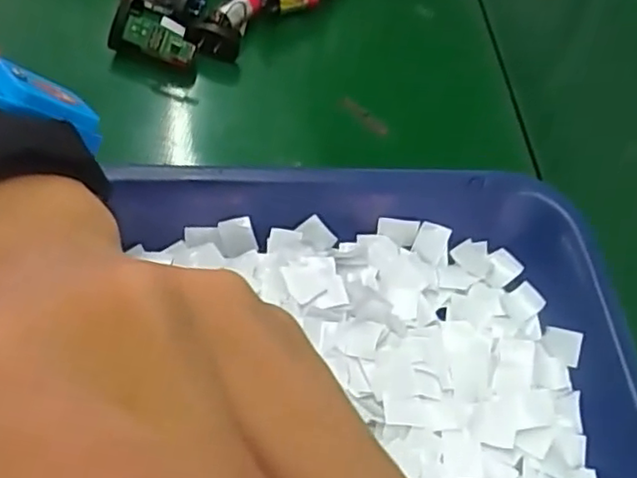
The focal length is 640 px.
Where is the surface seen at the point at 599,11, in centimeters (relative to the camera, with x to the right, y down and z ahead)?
(50.5, -41.1, 115.0)

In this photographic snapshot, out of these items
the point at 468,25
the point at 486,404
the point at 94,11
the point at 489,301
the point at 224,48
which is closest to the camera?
the point at 486,404

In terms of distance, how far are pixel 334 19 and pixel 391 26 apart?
2.10 inches

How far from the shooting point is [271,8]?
40.0 centimetres

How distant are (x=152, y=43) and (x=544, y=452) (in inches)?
11.15

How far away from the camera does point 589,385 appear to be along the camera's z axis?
0.275 m

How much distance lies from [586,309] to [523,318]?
2.9cm

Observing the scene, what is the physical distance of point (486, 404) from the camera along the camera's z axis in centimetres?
26.9

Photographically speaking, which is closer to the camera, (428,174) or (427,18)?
(428,174)

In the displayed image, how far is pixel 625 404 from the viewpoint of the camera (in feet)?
0.853

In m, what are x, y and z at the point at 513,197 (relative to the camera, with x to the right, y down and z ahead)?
(0.095, -0.020, 0.313)

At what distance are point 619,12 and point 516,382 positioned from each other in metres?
1.099

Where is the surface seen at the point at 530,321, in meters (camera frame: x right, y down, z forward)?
(0.100, 0.038, 0.304)

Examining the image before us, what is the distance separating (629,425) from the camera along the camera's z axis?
0.841ft

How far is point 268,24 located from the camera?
40.5cm

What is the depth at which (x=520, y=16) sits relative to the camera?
45.51 inches

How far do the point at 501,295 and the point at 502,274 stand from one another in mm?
11

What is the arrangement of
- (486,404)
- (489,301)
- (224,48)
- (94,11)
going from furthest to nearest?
1. (94,11)
2. (224,48)
3. (489,301)
4. (486,404)

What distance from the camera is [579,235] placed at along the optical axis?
303 mm

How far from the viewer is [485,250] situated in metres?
0.324

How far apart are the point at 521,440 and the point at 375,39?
0.447 m

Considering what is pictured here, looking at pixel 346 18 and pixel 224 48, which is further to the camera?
pixel 346 18

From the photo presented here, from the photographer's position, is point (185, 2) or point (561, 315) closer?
point (561, 315)
